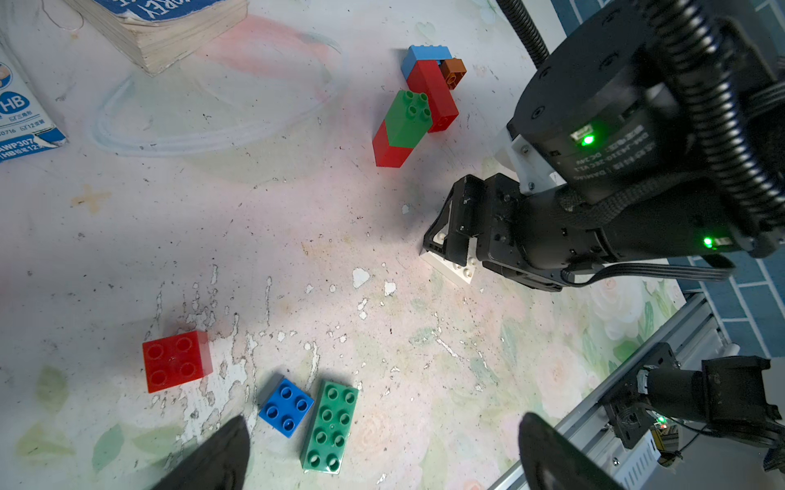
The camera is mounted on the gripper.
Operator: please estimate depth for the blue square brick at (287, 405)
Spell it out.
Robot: twenty-two centimetres
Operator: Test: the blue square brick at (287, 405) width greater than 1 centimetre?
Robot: yes
